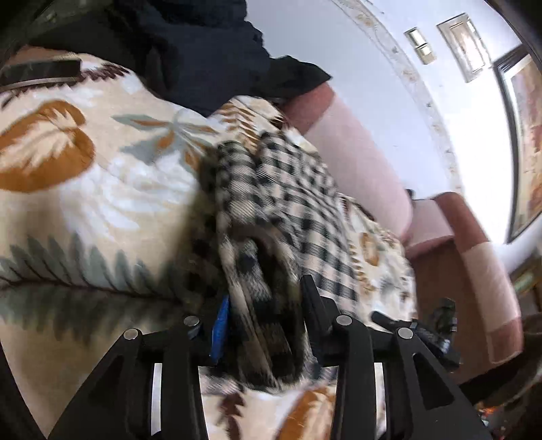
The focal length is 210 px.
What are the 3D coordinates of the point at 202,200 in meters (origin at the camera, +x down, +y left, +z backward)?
(-0.025, 0.064, -0.189)

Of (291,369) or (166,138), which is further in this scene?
(166,138)

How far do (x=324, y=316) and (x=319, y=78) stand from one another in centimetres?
66.9

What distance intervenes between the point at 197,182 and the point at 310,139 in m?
0.46

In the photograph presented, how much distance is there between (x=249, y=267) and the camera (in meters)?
0.11

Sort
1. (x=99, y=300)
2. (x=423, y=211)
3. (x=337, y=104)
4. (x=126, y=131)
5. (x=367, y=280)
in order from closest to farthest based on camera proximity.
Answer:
(x=99, y=300) < (x=126, y=131) < (x=367, y=280) < (x=337, y=104) < (x=423, y=211)

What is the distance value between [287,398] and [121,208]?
0.23 m

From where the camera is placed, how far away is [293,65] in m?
0.48

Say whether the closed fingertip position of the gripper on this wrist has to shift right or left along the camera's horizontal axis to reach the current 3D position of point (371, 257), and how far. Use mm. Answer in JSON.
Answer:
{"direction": "right", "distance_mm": 301}

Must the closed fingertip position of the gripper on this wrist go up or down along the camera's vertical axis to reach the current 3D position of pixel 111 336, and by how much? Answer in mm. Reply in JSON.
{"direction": "down", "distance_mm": 35}

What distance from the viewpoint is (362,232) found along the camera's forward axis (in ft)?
2.02

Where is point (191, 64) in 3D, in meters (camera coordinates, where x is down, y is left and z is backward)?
(-0.237, 0.114, -0.220)

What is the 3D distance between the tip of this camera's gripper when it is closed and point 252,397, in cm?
11.5

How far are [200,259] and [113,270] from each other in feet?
0.23

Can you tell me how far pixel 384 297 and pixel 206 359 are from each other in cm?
58.5

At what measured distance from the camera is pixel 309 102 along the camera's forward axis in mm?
517

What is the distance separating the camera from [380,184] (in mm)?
674

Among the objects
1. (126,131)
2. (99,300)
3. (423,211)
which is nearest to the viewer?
(99,300)

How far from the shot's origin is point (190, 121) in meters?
0.25

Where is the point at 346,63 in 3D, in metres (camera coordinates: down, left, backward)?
(-0.644, -0.303, -0.592)

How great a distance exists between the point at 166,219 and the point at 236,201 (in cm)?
6.7

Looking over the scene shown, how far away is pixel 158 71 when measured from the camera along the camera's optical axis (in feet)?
0.68

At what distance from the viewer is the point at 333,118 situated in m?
0.54

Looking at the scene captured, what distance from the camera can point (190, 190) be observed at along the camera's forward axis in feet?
0.60

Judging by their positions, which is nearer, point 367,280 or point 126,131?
point 126,131

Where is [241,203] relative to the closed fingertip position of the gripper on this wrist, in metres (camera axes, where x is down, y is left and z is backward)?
(-0.050, 0.019, -0.007)

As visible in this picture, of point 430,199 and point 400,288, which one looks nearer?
point 400,288
